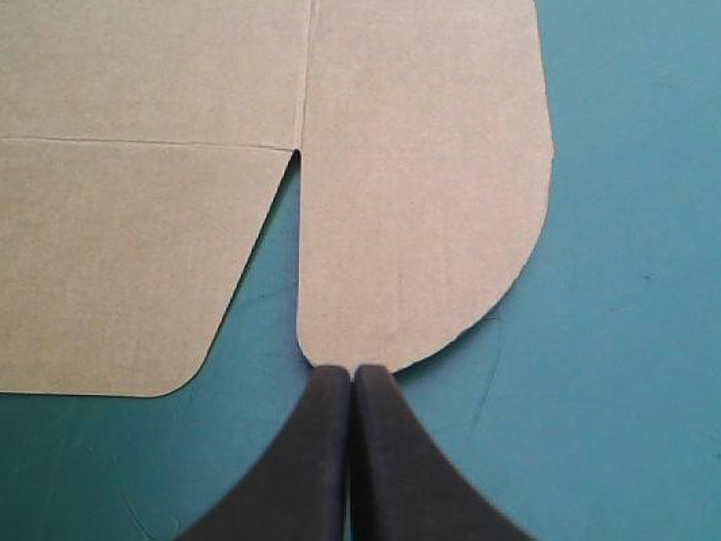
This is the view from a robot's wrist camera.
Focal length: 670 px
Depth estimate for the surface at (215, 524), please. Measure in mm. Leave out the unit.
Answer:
72
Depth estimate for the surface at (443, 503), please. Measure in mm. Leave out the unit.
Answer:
78
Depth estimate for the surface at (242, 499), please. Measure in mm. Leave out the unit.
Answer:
77
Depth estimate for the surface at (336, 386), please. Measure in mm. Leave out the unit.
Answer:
108
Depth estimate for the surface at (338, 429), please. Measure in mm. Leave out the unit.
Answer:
95
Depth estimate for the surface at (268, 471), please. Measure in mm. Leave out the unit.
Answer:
84
